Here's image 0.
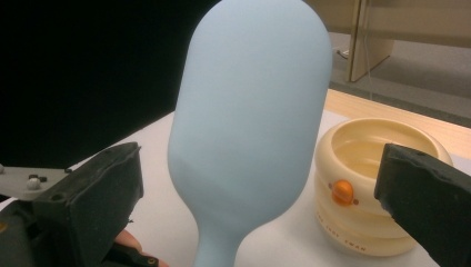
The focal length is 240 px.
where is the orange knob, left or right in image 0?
Right

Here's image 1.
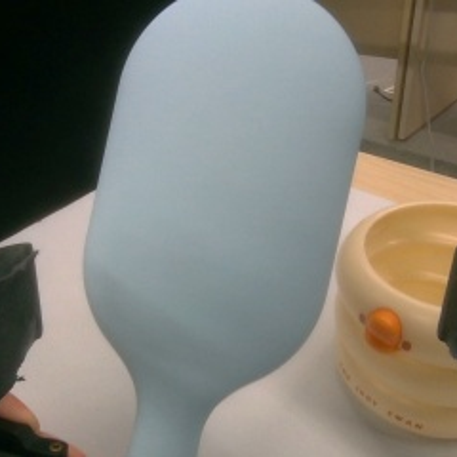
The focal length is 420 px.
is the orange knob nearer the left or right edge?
Right

